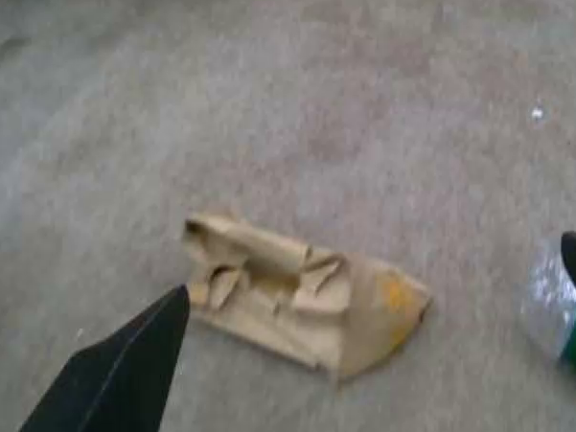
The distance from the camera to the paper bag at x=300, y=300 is 30.5 centimeters.
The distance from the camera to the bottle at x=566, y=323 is 26.1 centimeters.
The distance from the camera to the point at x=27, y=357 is 37.5 centimeters.
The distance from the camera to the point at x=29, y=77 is 62.6 centimeters.
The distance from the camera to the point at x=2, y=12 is 75.5 centimeters.
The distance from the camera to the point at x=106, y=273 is 41.0 centimeters.
